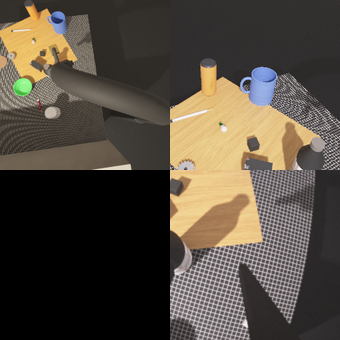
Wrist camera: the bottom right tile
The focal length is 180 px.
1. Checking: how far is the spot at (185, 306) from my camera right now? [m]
0.350 meters
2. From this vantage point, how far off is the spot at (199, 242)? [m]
0.373 meters
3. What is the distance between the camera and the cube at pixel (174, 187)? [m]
0.349 meters
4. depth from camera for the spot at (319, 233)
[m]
1.247 meters
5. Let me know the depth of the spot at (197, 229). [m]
0.375 meters
